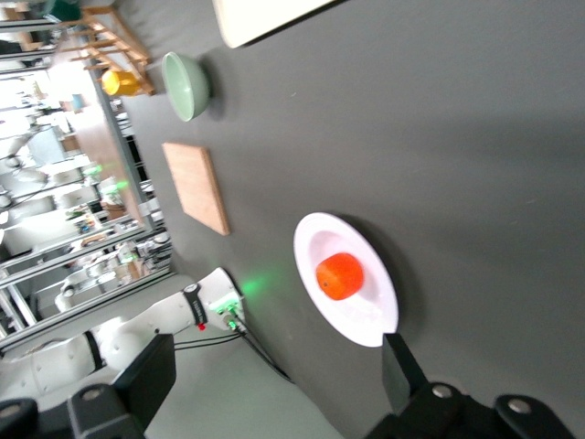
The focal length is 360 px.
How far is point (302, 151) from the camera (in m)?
0.553
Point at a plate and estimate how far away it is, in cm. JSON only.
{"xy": [366, 324], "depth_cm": 53.8}
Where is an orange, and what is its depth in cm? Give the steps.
Position in the image: (340, 277)
Edge pixels: (321, 287), (360, 264)
Size in the image = √((360 - 321)² + (287 - 264)²) = 45 px
True size ≈ 6.8 cm
Depth = focal length · true size / size in the image = 360 · 6.8 / 45 = 54.4 cm
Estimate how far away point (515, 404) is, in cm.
9.7
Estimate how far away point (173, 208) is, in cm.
138.6
